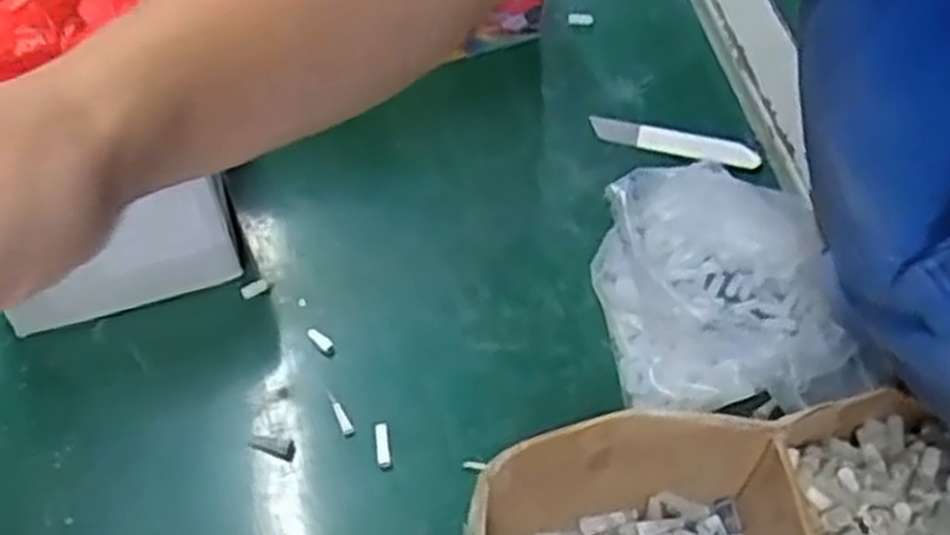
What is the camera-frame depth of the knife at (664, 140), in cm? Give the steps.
Edge pixels: (592, 126), (761, 159)
Real size parallel to the image plane ≈ 11.2 cm
Apparent size = √((761 - 592)² + (159 - 126)²) = 172 px
Focal length ≈ 960 px
Distance from the camera = focal length · real size / apparent size = 960 · 11.2 / 172 = 62.5 cm
